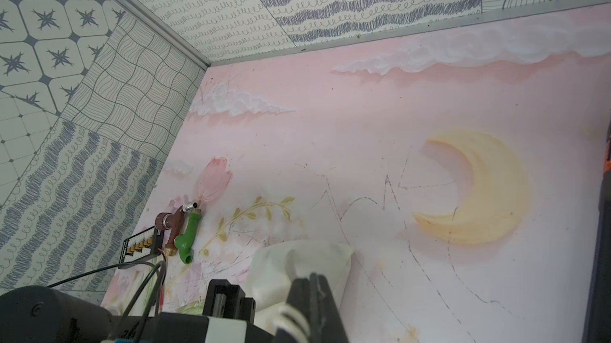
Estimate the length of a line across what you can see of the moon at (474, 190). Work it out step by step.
Real size: about 14.5 cm
Endpoints: (462, 243), (487, 134)
Apparent size = sqrt((487 - 462)^2 + (243 - 134)^2) = 112 px
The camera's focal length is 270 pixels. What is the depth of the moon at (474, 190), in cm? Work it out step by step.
Distance = focal length * real size / apparent size = 270 * 14.5 / 112 = 35.0 cm
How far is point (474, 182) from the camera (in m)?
0.36
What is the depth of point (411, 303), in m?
0.34
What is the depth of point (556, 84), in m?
0.36
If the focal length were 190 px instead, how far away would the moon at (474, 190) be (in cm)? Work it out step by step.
Distance = focal length * real size / apparent size = 190 * 14.5 / 112 = 24.6 cm
